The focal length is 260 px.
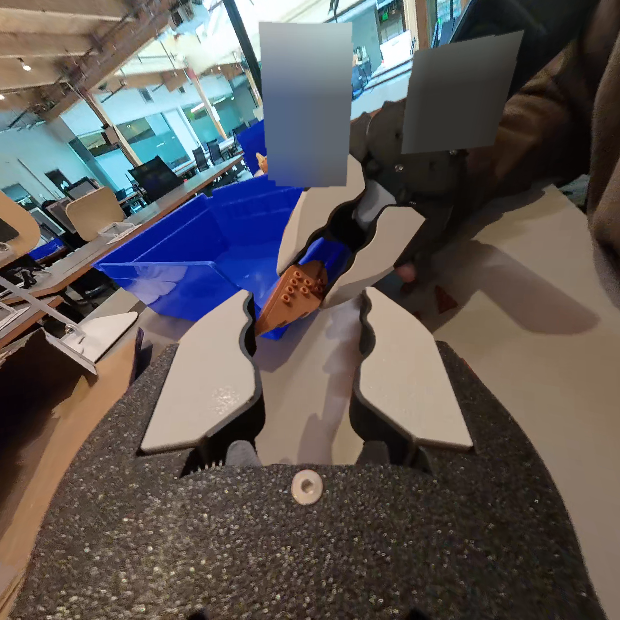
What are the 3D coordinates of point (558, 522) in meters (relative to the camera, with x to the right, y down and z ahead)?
(0.046, 0.039, 0.048)

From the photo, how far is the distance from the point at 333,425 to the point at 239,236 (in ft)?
1.29

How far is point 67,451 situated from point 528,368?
380 millimetres

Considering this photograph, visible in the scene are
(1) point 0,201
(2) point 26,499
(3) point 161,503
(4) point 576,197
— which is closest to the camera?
(3) point 161,503

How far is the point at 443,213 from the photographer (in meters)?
0.18

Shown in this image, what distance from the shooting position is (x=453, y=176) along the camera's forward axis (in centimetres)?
17.5

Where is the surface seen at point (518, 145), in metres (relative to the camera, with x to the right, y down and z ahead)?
(0.195, -0.154, 0.243)

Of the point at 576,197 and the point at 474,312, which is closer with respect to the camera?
the point at 474,312

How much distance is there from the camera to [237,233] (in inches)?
18.53

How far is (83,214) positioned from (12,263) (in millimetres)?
1334

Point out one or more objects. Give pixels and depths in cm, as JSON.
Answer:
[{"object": "plate", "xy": [295, 298], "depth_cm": 15.2}, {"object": "blue bin", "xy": [188, 268], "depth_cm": 20.5}]

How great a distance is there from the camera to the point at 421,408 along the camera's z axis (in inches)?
2.70

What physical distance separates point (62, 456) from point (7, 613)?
0.11 metres

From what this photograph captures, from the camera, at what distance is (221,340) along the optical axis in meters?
0.09

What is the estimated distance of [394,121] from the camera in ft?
0.57

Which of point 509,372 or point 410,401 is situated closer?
point 410,401

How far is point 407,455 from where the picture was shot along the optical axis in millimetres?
64

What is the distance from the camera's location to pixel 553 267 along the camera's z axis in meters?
0.20
